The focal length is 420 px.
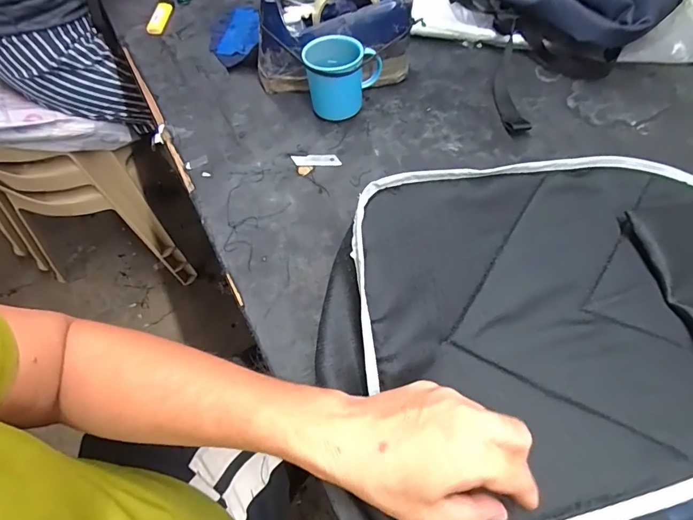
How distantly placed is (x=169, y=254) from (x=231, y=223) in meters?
0.83

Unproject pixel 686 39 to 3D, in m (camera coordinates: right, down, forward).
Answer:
(0.511, -0.331, 0.632)

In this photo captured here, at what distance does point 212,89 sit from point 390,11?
0.27 metres

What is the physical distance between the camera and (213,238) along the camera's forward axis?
1.577ft

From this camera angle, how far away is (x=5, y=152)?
834 millimetres

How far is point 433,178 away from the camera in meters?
0.39

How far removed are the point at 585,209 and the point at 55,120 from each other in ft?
2.98

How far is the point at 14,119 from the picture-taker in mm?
767

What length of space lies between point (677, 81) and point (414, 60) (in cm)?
38.6

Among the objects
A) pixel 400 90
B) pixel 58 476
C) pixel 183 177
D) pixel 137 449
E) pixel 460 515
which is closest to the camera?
pixel 58 476

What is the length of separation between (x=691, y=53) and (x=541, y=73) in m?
0.24

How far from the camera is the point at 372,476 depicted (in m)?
0.27

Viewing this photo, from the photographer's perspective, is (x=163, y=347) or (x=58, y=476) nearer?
(x=58, y=476)

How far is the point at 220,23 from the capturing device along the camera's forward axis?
0.67 metres

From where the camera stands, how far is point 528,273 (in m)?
0.40

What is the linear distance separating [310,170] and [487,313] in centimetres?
28.0

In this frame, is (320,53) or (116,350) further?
(320,53)

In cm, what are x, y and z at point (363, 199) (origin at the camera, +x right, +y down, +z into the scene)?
(1.5, -5.3, 36.7)

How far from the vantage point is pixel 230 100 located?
1.953 feet

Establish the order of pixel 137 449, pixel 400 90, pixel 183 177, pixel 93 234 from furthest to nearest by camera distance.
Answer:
pixel 93 234 > pixel 400 90 > pixel 183 177 > pixel 137 449

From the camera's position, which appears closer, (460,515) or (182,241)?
(460,515)

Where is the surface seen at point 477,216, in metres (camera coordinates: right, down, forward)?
(0.125, -0.041, 0.402)

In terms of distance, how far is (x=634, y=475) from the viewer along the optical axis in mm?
315
